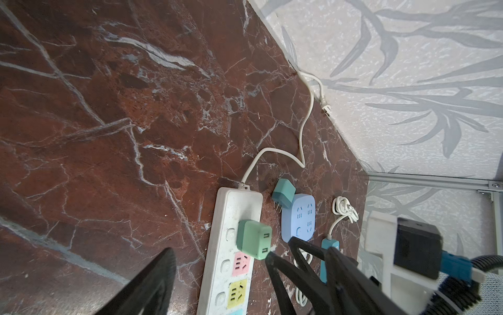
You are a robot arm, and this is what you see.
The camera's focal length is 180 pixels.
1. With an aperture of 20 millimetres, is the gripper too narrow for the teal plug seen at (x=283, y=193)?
yep
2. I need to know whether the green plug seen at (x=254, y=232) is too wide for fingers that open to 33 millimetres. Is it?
yep
